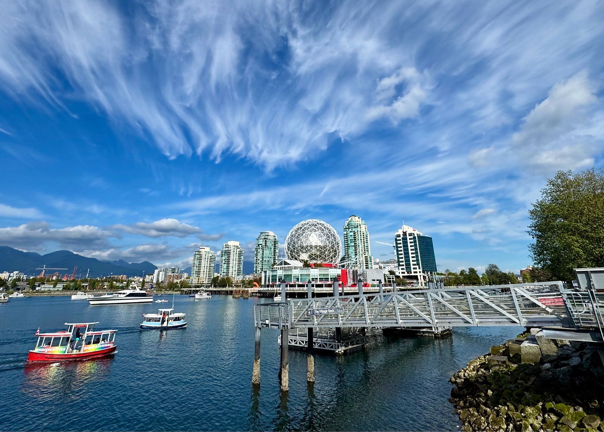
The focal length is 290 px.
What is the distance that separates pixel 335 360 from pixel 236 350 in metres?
13.3

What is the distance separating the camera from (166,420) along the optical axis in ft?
61.2

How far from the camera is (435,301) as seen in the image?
2442 cm

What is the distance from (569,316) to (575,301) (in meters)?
0.82

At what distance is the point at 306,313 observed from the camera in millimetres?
22844

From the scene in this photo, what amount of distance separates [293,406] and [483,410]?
11813 millimetres

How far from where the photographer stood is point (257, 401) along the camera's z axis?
2122 centimetres

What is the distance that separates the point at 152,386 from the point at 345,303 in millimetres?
17954

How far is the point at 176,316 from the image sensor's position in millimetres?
55469

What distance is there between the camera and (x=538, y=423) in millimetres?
13656

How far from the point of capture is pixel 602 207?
31.1 metres

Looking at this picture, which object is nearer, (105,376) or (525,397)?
(525,397)

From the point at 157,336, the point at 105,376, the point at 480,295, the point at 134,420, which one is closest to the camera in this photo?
the point at 480,295

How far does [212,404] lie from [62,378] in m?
16.5

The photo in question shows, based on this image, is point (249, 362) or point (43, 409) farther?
point (249, 362)

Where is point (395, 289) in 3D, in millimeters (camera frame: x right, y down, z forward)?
(14592, 11447, 45188)

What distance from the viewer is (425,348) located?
36750 millimetres

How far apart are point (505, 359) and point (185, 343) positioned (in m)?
38.1

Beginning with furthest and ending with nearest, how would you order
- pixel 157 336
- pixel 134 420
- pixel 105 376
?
1. pixel 157 336
2. pixel 105 376
3. pixel 134 420

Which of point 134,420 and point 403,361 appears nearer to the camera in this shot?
point 134,420

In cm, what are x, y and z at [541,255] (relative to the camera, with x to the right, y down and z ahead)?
(3076, 509, 3712)

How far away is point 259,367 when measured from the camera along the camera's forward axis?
24781mm

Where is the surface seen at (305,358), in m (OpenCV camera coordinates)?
(0.38, 15.47, 31.31)
